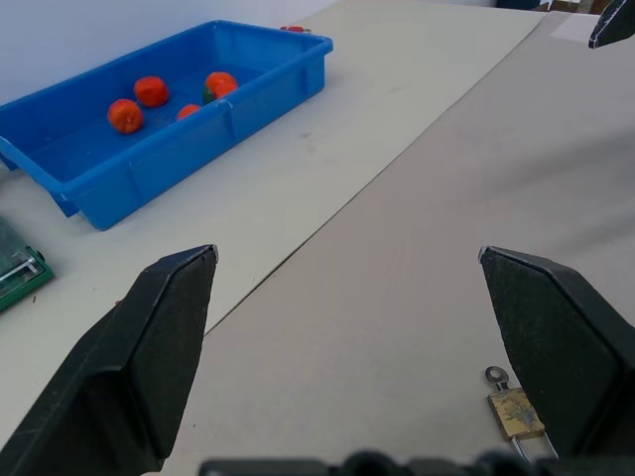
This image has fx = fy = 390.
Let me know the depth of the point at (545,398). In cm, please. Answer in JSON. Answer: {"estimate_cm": 7.6}
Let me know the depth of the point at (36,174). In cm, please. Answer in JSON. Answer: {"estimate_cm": 32.4}
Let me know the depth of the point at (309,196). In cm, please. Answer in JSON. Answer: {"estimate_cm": 35.5}
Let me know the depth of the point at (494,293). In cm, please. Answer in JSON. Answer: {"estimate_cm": 9.8}
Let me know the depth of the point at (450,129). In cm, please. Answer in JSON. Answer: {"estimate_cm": 41.8}
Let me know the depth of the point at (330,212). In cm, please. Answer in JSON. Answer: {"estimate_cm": 33.7}
